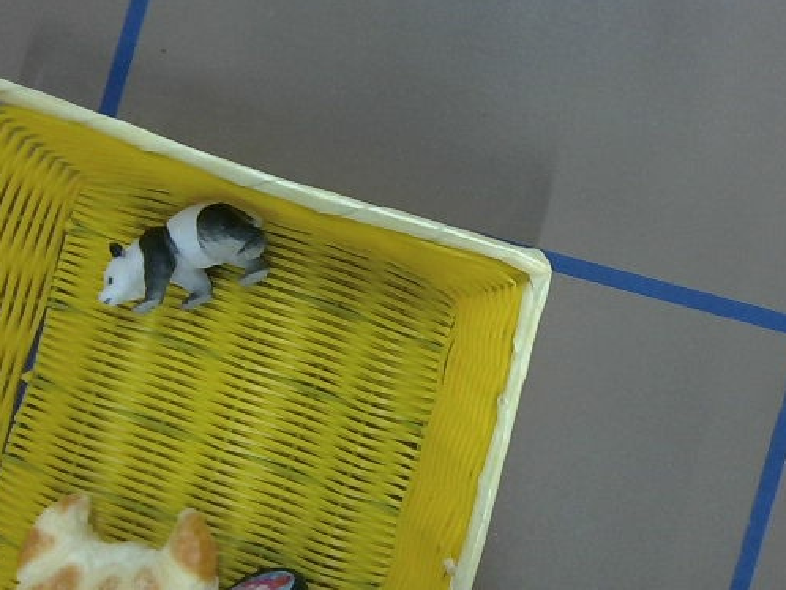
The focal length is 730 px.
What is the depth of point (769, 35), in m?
0.394
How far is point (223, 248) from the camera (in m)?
0.359
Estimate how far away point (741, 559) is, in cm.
39.2
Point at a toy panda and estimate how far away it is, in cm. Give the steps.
Pixel: (207, 235)
Endpoints: (102, 292), (260, 229)
Apparent span = sqrt((260 - 102)^2 + (292 - 229)^2) = 170 px
True span: about 8.5 cm
Depth = focal length * true span / apparent span = 730 * 8.5 / 170 = 36.5 cm
